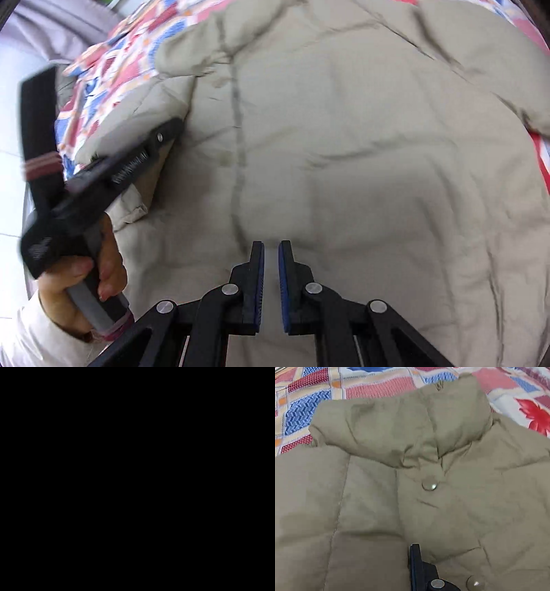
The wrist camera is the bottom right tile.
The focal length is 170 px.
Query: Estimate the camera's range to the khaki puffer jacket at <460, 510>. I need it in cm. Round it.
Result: It's roughly 15 cm from the lens.
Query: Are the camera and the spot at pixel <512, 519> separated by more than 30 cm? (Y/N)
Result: N.
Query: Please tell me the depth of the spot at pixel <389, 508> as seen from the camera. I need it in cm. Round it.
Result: 12 cm from the camera.
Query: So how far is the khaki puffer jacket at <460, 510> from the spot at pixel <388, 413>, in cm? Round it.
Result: It comes to 12 cm.
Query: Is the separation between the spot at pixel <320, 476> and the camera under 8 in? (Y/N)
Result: Y.
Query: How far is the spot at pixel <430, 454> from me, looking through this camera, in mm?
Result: 170 mm or so.
